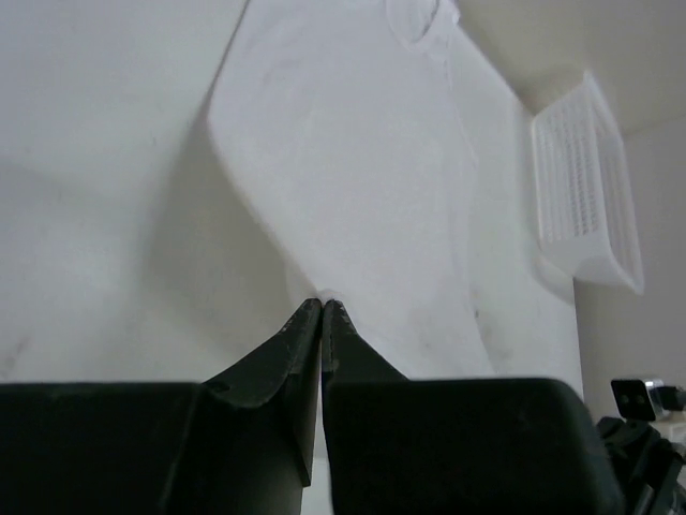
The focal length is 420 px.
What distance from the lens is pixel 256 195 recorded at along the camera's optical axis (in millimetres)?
306

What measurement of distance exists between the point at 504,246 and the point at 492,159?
0.433 ft

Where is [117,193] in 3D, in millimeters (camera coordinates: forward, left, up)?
(238, 125, 40)

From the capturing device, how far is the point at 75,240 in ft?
0.72

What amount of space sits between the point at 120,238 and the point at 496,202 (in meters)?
0.51

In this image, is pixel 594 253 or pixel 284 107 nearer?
pixel 284 107

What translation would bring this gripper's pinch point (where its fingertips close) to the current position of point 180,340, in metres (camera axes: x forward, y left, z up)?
(0.100, 0.088, -0.030)

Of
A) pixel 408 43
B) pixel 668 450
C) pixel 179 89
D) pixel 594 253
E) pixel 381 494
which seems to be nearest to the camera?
pixel 381 494

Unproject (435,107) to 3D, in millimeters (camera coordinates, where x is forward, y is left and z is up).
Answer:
(518, -125, 193)

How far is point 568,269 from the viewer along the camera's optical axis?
74.0cm

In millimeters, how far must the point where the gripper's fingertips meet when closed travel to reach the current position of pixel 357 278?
218

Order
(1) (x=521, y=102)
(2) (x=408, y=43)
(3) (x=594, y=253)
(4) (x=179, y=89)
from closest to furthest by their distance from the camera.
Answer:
(4) (x=179, y=89)
(2) (x=408, y=43)
(3) (x=594, y=253)
(1) (x=521, y=102)

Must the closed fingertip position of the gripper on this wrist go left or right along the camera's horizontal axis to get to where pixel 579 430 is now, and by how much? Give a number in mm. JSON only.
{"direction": "right", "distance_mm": 23}

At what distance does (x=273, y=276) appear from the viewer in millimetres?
305

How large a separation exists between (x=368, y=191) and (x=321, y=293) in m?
0.12

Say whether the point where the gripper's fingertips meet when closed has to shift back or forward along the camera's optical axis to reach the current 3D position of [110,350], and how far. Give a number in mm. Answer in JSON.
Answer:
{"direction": "forward", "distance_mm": 73}

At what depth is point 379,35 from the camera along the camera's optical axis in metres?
0.46

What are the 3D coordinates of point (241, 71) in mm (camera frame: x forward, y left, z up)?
(315, 71, 146)

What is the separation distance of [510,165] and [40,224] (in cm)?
63.7

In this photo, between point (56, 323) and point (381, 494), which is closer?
point (381, 494)

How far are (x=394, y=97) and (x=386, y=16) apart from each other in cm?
10.0

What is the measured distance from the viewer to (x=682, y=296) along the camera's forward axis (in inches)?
27.67

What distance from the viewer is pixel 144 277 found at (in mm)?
241

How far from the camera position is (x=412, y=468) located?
29 mm

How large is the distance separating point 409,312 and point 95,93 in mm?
310

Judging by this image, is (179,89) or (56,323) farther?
(179,89)

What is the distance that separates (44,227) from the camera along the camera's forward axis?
8.29 inches
